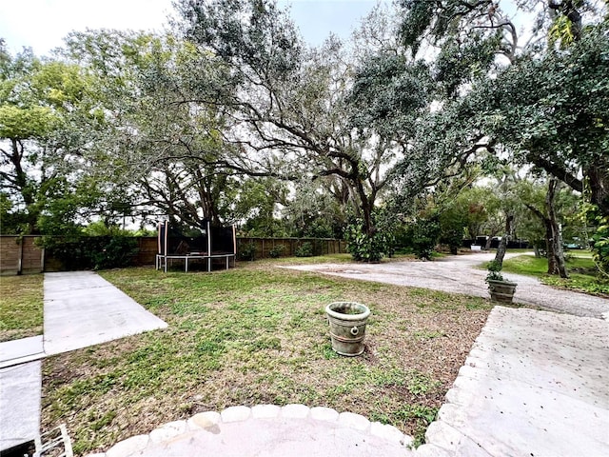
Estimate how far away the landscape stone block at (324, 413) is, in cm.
158.5
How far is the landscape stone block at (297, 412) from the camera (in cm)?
160.4
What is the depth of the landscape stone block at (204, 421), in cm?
152.1
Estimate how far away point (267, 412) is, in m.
1.600
